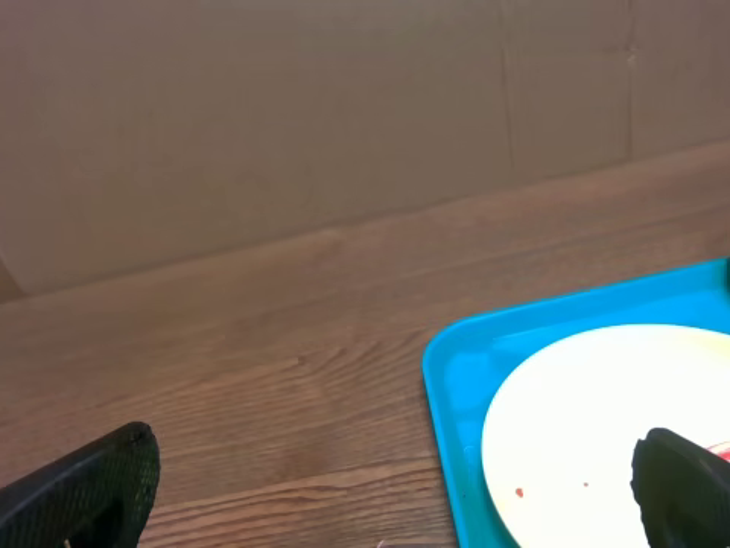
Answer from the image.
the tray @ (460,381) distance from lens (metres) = 0.330
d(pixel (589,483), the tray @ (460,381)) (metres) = 0.106
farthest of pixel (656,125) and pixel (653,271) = pixel (656,125)
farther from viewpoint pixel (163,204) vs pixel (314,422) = pixel (163,204)
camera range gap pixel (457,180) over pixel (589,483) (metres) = 0.354
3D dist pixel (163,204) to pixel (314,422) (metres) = 0.381
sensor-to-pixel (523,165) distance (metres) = 0.588
